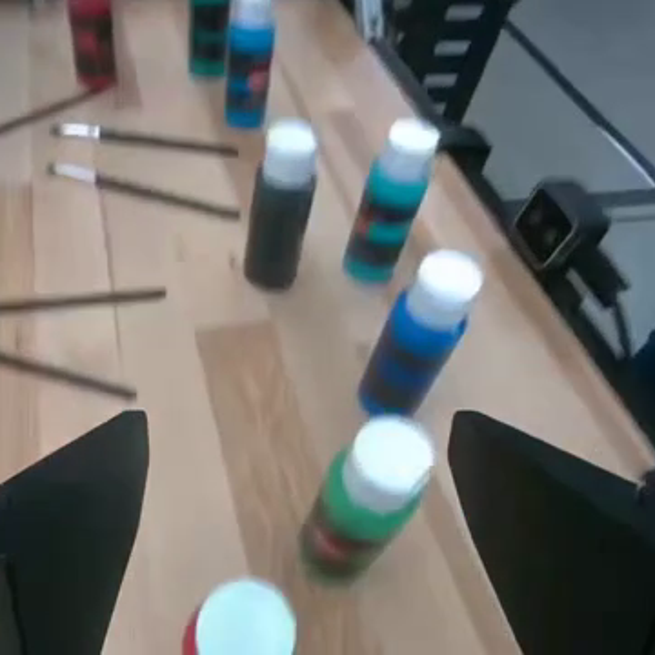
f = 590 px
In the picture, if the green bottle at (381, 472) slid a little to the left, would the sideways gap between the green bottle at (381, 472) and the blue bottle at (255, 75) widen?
No
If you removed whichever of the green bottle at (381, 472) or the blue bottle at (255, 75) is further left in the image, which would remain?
The green bottle
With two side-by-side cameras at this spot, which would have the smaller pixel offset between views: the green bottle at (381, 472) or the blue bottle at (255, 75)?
The blue bottle
